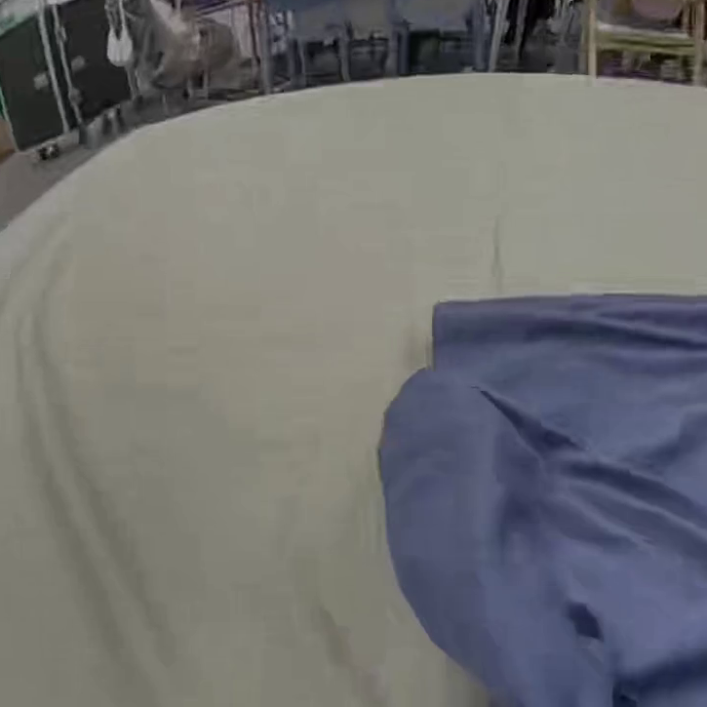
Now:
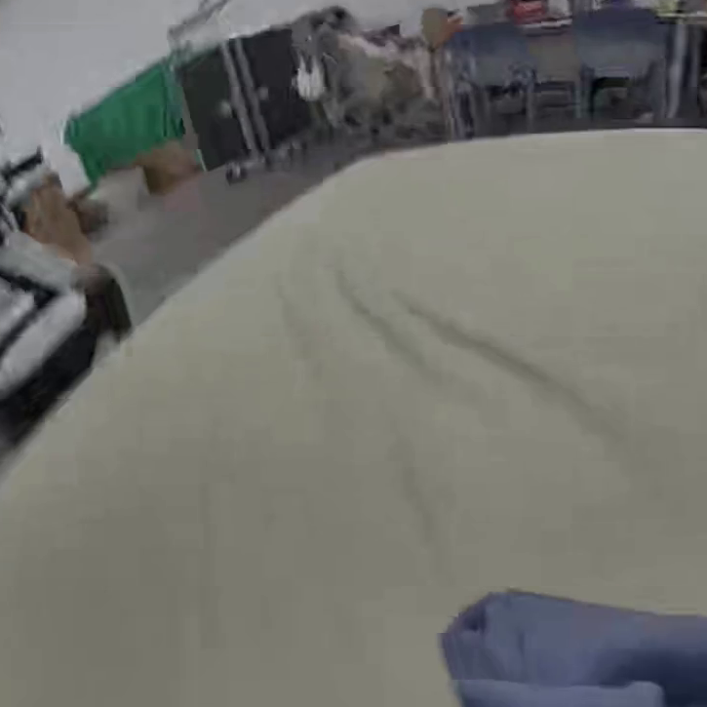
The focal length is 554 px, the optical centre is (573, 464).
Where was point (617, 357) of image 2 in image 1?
[273, 359]
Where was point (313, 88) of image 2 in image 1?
[123, 52]
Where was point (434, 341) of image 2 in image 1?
[97, 357]
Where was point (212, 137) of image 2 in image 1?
[26, 114]
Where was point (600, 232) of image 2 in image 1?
[316, 195]
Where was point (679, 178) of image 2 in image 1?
[436, 126]
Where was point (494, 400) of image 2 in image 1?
[130, 433]
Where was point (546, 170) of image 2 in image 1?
[296, 127]
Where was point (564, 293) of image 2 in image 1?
[245, 277]
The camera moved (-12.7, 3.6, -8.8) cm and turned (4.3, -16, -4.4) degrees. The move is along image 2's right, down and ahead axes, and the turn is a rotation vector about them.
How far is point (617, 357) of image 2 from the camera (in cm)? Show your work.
Same point in image 1: (273, 359)
Lens distortion: too large to triangulate
Estimated depth: about 45.0 cm
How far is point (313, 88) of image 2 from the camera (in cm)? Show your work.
Same point in image 1: (123, 52)
Lens distortion: too large to triangulate
Estimated depth: about 277.4 cm
